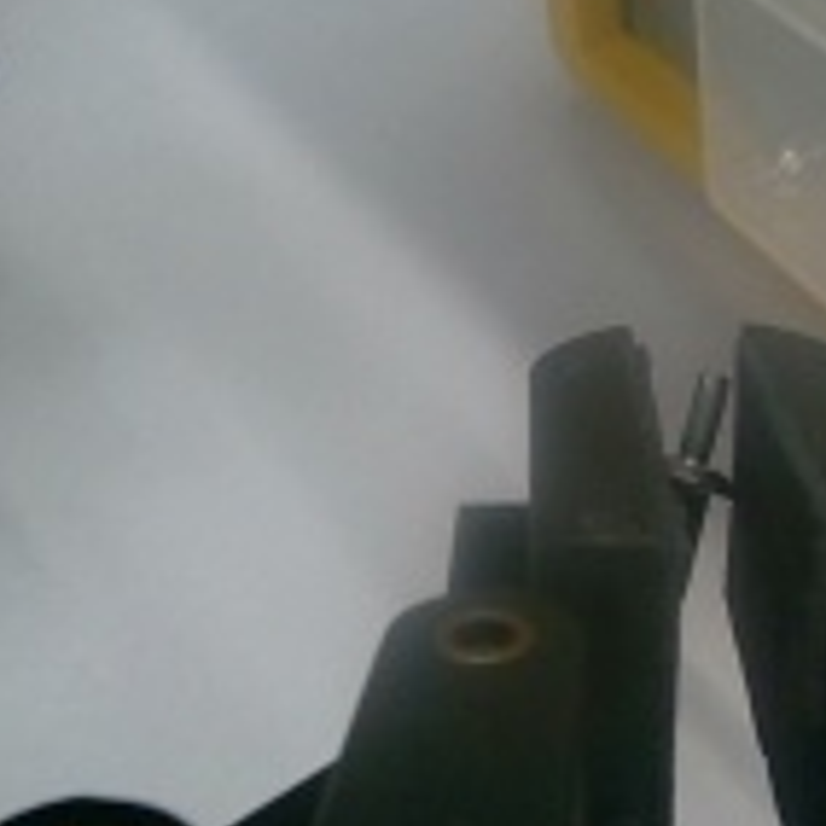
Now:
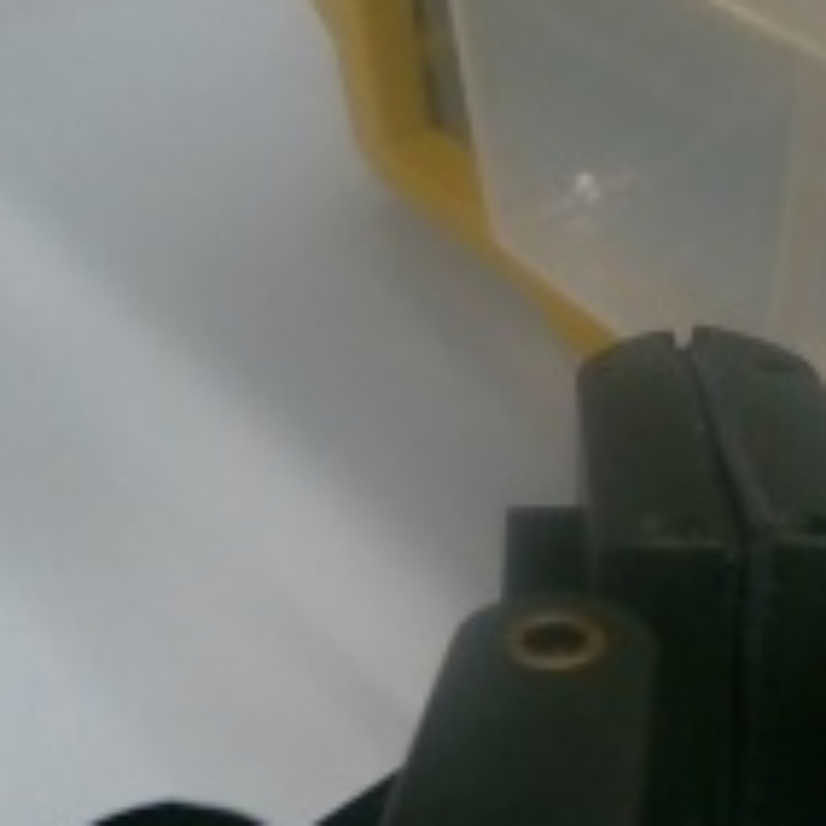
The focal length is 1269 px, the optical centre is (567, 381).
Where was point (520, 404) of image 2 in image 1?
[692, 291]
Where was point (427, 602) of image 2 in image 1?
hidden
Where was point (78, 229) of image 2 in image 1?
[301, 106]
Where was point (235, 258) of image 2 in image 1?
[440, 141]
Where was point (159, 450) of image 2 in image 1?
[377, 314]
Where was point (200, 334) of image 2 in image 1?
[410, 210]
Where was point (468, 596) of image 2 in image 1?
hidden
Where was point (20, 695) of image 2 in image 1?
[268, 515]
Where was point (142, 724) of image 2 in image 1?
[368, 546]
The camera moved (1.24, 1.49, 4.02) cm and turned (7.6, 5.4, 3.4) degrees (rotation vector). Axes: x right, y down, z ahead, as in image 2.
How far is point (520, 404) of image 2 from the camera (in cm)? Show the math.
Match in image 1: (692, 291)
Lens distortion: small
Corrected for the turn = (692, 291) rotated by (-7.6, -5.4, -3.4) degrees = (571, 456)
Shift in y = 456 - 404 = 52 px
Pixels from centre = 456 - 381 = 75 px
Depth = (focal length × move down - pixels from centre × move ahead) / shift = (1269 × 1.49 - 75 × 4.02) / 52 = (1890.81 - 301.5) / 52 = 1589.31 / 52 = 30.6 cm
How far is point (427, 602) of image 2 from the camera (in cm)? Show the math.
Match in image 1: hidden, so can't triangulate
Depth ≈ 27.1 cm
